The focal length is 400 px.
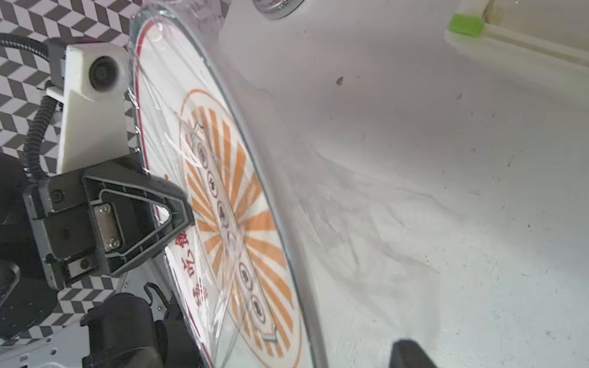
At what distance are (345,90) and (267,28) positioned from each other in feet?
0.590

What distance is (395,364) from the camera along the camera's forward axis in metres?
0.095

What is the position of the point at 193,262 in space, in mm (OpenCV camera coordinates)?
(-52, 37, 204)

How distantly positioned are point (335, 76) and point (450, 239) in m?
0.194

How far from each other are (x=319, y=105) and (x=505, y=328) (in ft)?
0.806

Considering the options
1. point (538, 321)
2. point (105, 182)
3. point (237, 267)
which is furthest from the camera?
point (538, 321)

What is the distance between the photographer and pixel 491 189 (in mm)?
324

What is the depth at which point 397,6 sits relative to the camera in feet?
1.320

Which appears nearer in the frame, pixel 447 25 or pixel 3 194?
pixel 3 194

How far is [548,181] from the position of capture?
0.991 ft

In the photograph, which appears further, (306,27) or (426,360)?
(306,27)

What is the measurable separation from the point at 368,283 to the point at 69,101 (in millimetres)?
280

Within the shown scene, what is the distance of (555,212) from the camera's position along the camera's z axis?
11.70 inches

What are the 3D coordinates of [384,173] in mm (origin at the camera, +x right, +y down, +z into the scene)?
(77, -11, 382)

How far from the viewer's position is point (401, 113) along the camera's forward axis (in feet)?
1.245

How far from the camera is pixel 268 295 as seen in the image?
0.142 m

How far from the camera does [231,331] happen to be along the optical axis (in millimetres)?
182

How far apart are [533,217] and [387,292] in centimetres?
12.0

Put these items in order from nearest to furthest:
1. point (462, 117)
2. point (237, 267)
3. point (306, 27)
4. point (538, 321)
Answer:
point (237, 267) < point (538, 321) < point (462, 117) < point (306, 27)

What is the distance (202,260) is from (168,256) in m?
0.045

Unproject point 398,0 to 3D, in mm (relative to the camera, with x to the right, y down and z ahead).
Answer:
(102, -172, 403)

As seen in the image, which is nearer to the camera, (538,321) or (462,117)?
(538,321)

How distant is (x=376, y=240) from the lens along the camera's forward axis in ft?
1.235
